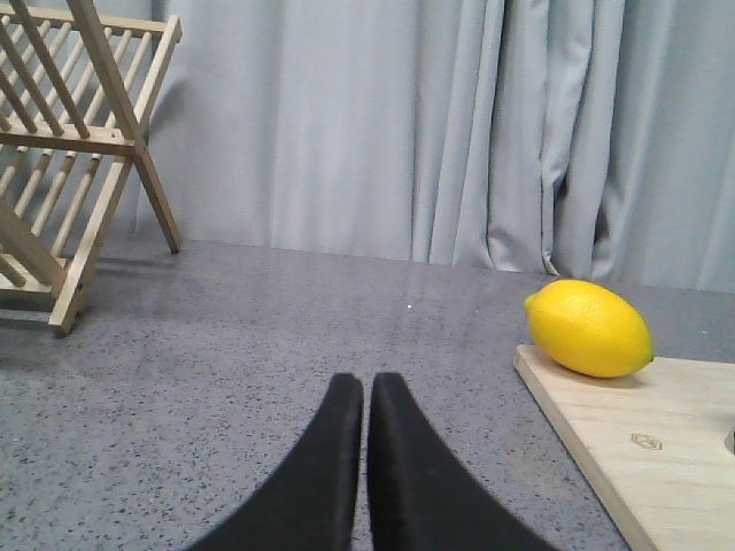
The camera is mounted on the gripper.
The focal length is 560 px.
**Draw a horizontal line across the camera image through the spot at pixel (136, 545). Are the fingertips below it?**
No.

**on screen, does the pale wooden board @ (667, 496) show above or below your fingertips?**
Below.

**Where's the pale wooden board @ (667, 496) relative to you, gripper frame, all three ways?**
Right by 0.150 m, down by 0.140 m and forward by 0.123 m.

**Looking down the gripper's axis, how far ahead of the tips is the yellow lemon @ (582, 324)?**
0.248 m.

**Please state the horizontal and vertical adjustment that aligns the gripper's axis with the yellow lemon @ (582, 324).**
Right by 0.151 m and down by 0.111 m.

